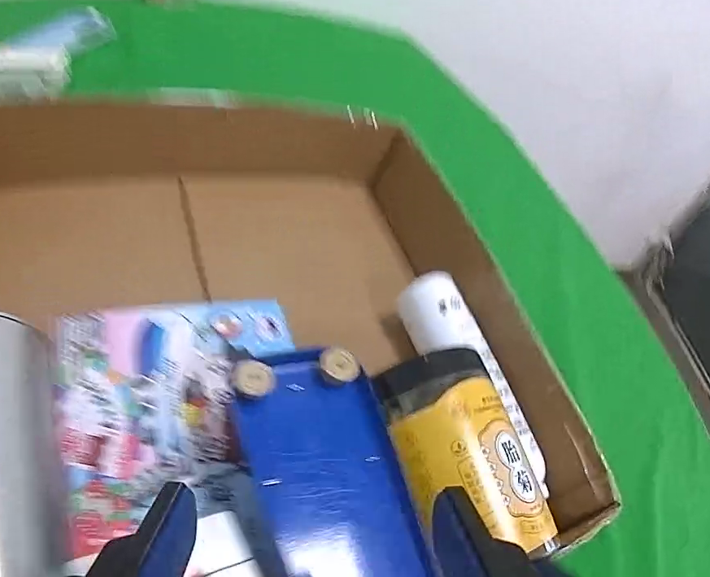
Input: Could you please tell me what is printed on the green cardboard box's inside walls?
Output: The box is actually plain brown.
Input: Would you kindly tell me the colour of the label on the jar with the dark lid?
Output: Yellow.
Input: What distance is point (x=589, y=32) from the camera at (inches)? Just the number.
Output: 39.3
Input: How far is point (x=215, y=420) from where the picture was taken (inches)? Just the number.
Output: 8.5
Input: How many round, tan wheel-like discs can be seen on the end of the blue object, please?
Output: There are two round discs visible.
